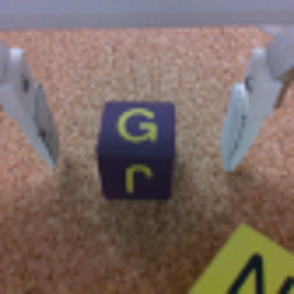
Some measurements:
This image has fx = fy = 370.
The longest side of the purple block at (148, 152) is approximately four centimetres.
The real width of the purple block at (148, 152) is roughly three centimetres.
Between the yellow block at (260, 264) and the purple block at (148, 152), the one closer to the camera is the yellow block.
